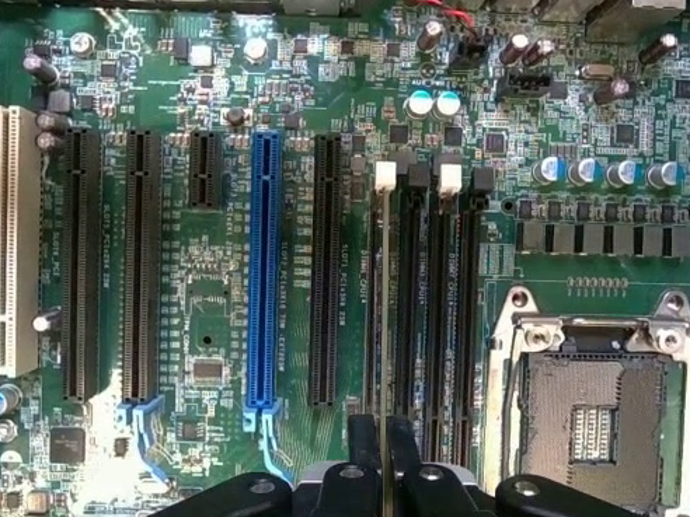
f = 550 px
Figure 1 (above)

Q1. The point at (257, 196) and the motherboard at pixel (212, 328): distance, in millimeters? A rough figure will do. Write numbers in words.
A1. Forty-eight millimetres

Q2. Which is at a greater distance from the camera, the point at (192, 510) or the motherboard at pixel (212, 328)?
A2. The motherboard at pixel (212, 328)

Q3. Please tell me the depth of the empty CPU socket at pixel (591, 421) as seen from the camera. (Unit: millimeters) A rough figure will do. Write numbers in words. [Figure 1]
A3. One hundred ninety-three millimetres

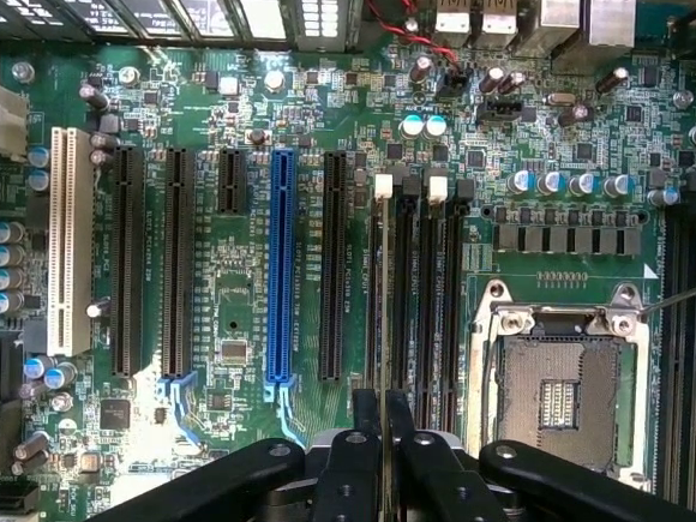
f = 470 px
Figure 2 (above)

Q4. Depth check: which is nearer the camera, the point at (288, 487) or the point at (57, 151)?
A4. The point at (288, 487)

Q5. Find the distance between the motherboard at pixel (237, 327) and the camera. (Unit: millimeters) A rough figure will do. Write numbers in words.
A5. One hundred ninety-two millimetres

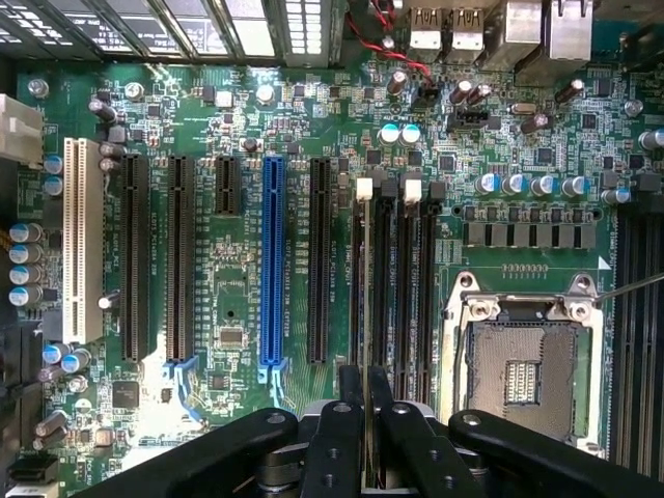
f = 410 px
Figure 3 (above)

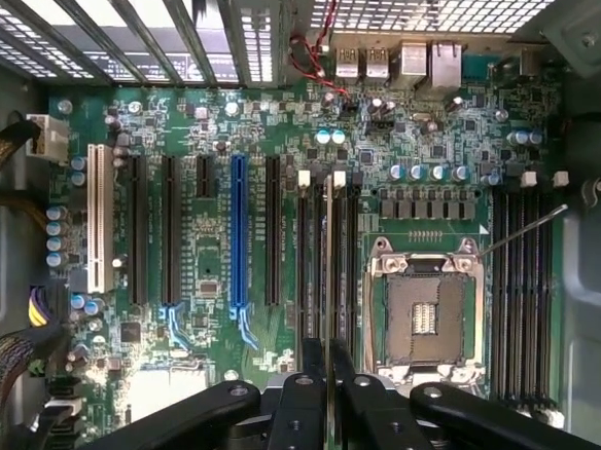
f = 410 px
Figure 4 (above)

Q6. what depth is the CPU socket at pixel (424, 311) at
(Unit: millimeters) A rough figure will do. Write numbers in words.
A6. Two hundred fifty-five millimetres

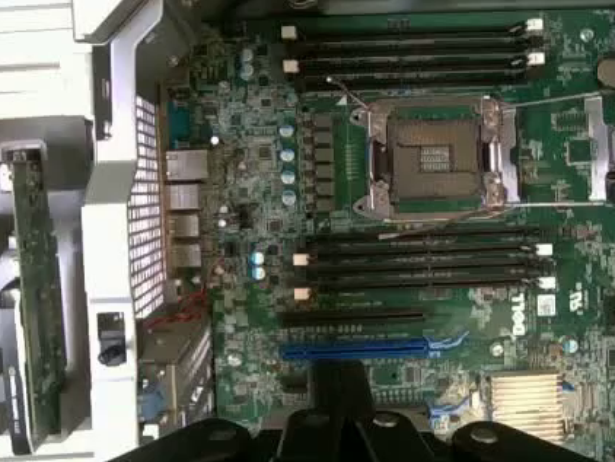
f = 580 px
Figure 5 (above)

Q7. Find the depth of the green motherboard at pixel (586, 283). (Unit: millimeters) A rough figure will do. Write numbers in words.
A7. Three hundred sixty-three millimetres

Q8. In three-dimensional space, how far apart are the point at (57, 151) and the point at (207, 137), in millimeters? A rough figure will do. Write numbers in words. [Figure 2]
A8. Fifty-five millimetres

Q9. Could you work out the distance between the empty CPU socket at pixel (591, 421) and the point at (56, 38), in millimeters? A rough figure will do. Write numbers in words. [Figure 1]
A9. Two hundred twenty-six millimetres

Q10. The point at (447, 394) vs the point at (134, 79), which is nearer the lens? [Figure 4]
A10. The point at (447, 394)

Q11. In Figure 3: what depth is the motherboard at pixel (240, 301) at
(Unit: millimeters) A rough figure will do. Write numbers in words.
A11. One hundred eighty-five millimetres

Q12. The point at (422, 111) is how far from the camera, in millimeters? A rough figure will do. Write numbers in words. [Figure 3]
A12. One hundred eighty-six millimetres

